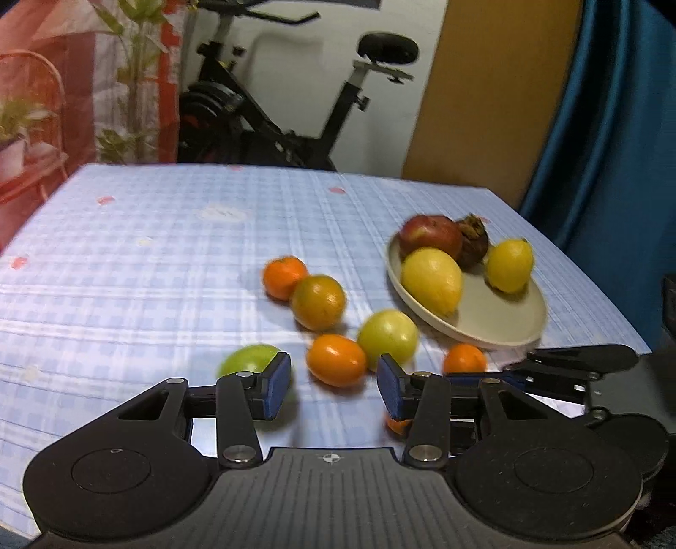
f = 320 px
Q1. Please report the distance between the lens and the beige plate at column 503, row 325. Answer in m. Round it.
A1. It's about 0.28 m away.

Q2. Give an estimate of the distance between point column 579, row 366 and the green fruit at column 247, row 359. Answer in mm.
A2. Looks like 203 mm.

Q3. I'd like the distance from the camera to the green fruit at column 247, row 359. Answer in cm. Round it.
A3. It's about 17 cm away.

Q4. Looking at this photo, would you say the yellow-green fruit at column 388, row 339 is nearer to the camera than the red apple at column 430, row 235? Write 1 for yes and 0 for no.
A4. 1

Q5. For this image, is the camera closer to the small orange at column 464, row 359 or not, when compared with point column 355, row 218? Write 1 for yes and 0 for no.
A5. 1

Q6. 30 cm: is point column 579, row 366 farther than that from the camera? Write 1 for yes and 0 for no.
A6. 0

